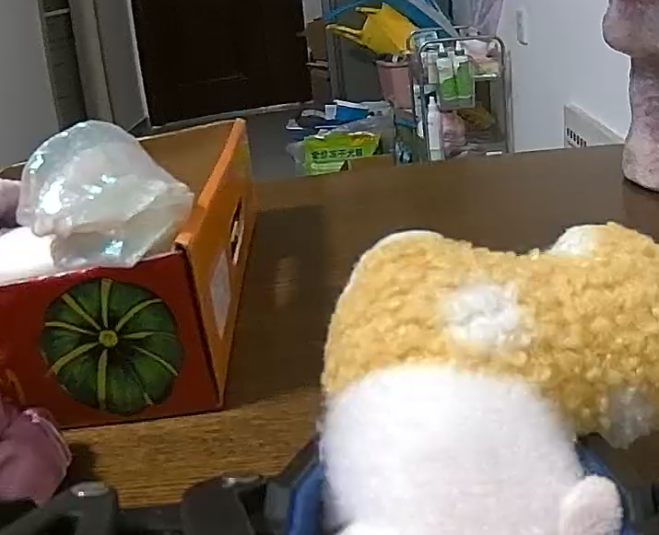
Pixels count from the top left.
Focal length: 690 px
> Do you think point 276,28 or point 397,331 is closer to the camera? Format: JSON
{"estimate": "point 397,331"}
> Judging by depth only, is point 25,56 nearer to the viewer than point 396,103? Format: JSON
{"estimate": false}
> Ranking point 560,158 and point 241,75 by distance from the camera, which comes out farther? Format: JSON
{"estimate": "point 241,75"}
